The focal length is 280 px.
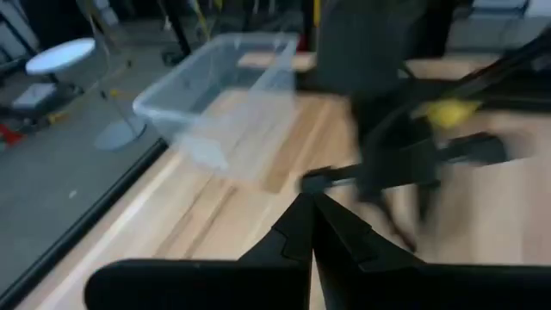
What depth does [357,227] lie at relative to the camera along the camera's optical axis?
0.241 ft

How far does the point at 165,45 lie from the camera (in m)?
3.564

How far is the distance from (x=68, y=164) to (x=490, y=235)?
8.086 feet

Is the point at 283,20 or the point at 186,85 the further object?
the point at 283,20

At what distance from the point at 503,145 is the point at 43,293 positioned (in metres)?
0.571

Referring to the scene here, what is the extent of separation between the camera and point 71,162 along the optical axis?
2034mm

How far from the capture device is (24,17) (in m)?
3.028

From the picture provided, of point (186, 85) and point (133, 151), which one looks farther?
point (133, 151)

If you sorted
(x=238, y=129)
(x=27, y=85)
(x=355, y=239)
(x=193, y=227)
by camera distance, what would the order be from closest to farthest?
(x=355, y=239)
(x=193, y=227)
(x=238, y=129)
(x=27, y=85)

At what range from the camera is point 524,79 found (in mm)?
504

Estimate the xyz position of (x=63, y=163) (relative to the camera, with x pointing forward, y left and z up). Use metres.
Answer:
(2.042, 1.592, -0.041)

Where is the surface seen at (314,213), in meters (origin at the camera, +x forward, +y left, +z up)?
(0.085, -0.011, -0.017)

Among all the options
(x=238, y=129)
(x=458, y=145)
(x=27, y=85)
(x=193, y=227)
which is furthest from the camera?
(x=27, y=85)

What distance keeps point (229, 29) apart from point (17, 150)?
231.6 cm

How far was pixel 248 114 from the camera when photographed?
0.502 m

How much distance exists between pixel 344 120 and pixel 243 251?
31.6 centimetres

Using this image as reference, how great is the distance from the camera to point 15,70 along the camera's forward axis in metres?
3.094

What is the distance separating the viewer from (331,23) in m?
0.176

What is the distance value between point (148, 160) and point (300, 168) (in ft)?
0.985

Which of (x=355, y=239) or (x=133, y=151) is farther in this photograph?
(x=133, y=151)

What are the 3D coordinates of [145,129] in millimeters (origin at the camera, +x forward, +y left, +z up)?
(2176, 1037, 220)

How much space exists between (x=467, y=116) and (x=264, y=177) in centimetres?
37.8

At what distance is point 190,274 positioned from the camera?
0.035 metres
